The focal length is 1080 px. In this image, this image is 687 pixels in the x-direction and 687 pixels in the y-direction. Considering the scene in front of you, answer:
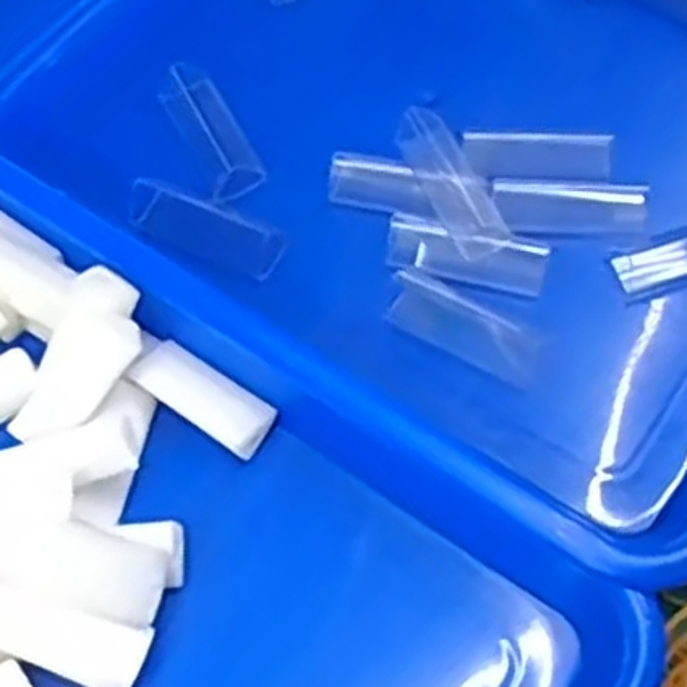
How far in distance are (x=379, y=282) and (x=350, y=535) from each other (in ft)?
0.28

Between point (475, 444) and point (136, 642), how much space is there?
0.11 m

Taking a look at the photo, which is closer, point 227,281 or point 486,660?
point 486,660

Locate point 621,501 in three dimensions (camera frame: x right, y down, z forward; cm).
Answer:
(8.4, 4.8, 32.9)

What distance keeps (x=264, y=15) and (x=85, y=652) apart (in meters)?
0.25

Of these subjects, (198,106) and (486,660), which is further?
(198,106)

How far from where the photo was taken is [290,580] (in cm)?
33.6

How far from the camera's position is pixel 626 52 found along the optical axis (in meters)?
0.41

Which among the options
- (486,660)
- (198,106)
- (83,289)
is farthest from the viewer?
(198,106)

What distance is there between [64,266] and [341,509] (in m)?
0.12

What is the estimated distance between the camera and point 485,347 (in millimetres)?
355

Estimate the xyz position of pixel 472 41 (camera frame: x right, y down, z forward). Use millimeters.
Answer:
(51, -121, 422)

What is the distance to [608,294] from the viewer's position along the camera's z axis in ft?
1.18

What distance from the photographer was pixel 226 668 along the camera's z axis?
0.33 meters

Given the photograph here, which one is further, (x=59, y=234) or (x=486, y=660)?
(x=59, y=234)

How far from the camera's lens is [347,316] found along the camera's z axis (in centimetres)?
36.6

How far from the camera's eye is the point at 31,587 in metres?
0.31

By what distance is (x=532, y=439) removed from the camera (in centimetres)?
34.0

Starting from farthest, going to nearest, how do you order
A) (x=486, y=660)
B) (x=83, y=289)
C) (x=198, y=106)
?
(x=198, y=106) > (x=83, y=289) > (x=486, y=660)

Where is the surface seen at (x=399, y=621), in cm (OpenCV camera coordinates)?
(1.7, 8.1, 32.8)

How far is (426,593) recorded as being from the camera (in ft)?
1.08

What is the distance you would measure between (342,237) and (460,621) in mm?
135

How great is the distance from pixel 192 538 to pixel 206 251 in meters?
0.10
